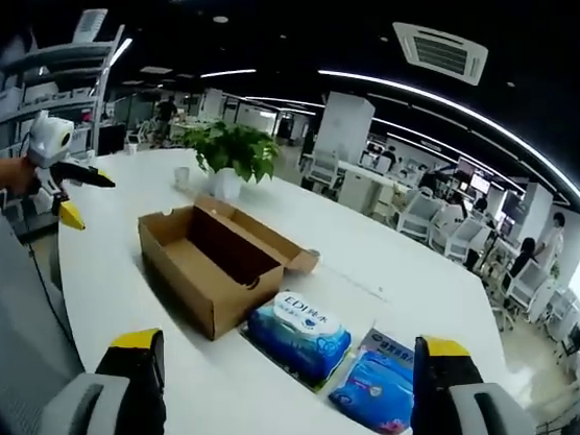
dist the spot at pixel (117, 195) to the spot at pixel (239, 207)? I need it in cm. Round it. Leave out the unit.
49
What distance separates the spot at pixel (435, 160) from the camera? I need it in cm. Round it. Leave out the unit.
503
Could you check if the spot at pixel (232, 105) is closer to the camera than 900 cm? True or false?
True.
